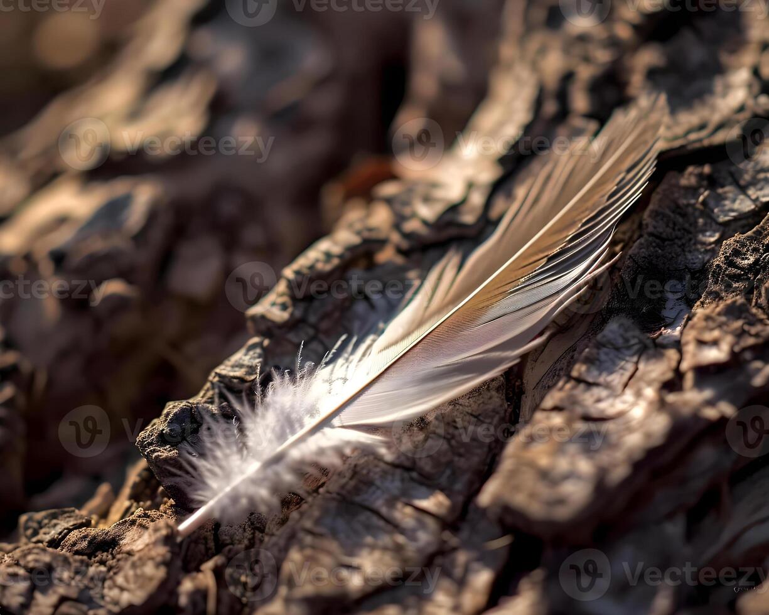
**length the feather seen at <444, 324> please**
Around 0.085 m long.

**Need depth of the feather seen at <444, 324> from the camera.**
About 0.114 m.

